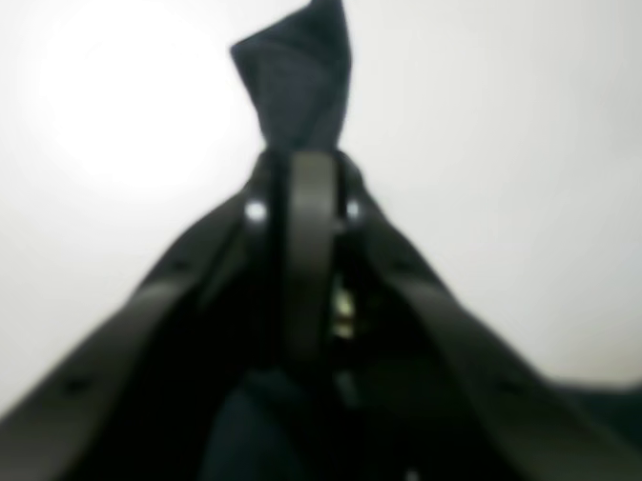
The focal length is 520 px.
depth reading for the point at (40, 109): 19 cm
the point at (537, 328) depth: 22 cm
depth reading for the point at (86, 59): 19 cm
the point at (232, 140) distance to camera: 20 cm
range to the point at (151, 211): 19 cm
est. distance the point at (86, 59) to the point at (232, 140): 6 cm
